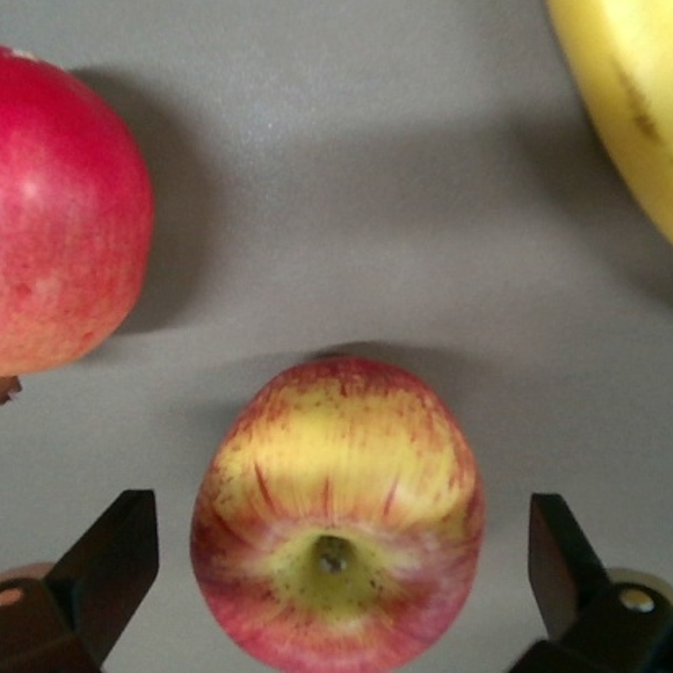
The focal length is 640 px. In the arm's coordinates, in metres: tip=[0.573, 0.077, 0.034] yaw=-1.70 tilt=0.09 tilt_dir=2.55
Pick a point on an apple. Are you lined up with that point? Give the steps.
Apple: pixel (338, 513)
Where the gripper would land: (342, 527)
Offset right in the image: about 0.003 m
Offset up in the image: about 0.018 m
Image right, in the arm's axes = (cos(yaw), sin(yaw)) = (cos(-1.70), sin(-1.70)) = (-0.129, -0.992)
Image up, in the arm's axes = (-sin(yaw), cos(yaw)) = (0.992, -0.129)
Move = offset right * image right + offset up * image up = 0.003 * (-0.129, -0.992) + 0.018 * (0.992, -0.129) = (0.017, -0.005) m
New position = tip + move = (0.573, 0.077) + (0.017, -0.005) = (0.590, 0.072) m
Distance to move = sqrt(0.017^2 + (-0.005)^2) = 0.018 m
Lined up (within 0.02 m)? 0.018 < 0.02, so yes
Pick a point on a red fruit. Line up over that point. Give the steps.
Red fruit: pixel (5, 191)
Where the gripper would land: (342, 527)
Offset right in the image: about -0.061 m
Offset up in the image: about 0.088 m
Image right, in the arm's axes = (cos(yaw), sin(yaw)) = (cos(-1.70), sin(-1.70)) = (-0.129, -0.992)
Image up, in the arm's axes = (-sin(yaw), cos(yaw)) = (0.992, -0.129)
Move = offset right * image right + offset up * image up = -0.061 * (-0.129, -0.992) + 0.088 * (0.992, -0.129) = (0.095, 0.049) m
New position = tip + move = (0.573, 0.077) + (0.095, 0.049) = (0.668, 0.126) m
Distance to move = sqrt(0.095^2 + 0.049^2) = 0.107 m
Lined up already (within 0.02 m)? 0.107 >= 0.02, so no
